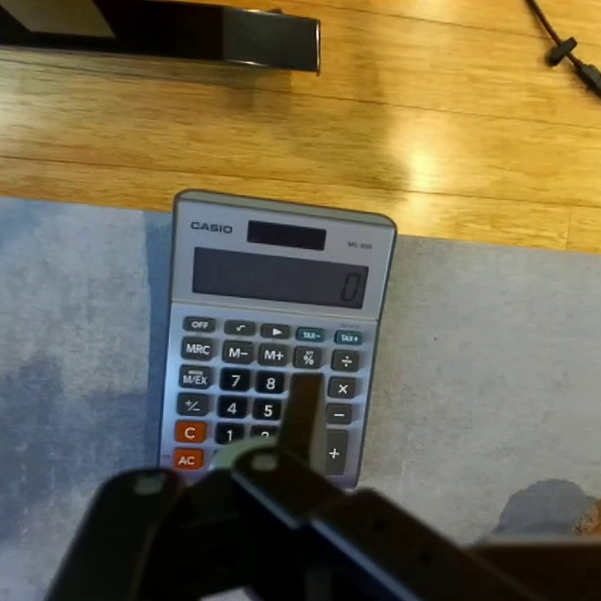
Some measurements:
- how long is the display actually, not in the image
(Unit: centimetres) Return JSON.
- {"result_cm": 8.2}
- How wide should I open the fingers to get around the display? (Unit: centimetres) Return JSON.
- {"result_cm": 2.2}
- Depth estimate for the display, please. (Unit: centimetres) Return JSON.
- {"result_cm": 31.0}
